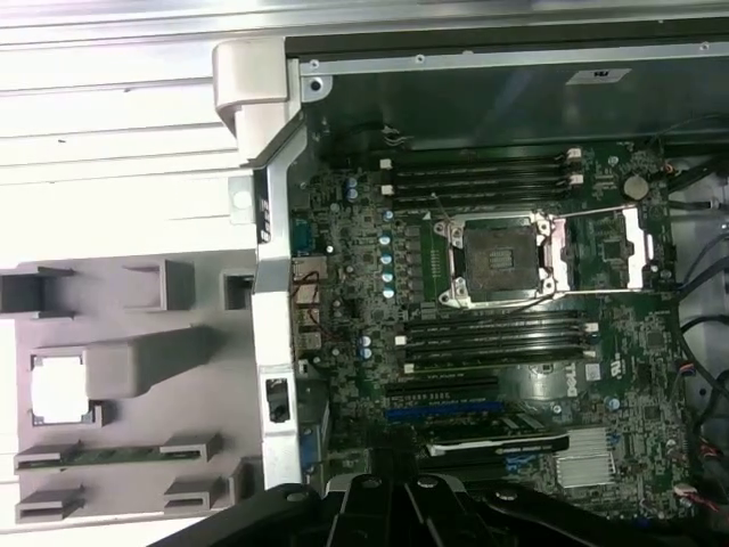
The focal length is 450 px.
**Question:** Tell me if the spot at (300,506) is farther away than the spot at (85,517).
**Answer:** nope

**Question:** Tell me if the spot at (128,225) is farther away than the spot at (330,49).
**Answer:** yep

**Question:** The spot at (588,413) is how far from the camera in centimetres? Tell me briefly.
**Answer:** I'd estimate 35.8 centimetres.

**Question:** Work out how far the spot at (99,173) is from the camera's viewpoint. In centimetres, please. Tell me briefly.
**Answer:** 37.4 centimetres.

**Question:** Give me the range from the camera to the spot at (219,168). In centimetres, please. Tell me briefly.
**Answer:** The spot at (219,168) sits about 37.6 centimetres away.

